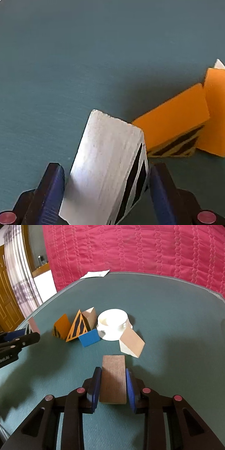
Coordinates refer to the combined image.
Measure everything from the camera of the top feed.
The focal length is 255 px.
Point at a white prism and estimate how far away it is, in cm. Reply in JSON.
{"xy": [106, 176], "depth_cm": 11.0}
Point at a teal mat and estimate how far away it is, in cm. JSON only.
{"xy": [25, 69], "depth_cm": 23.2}
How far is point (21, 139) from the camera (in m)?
0.177
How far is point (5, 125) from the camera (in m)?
0.186
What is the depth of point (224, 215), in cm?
13.5
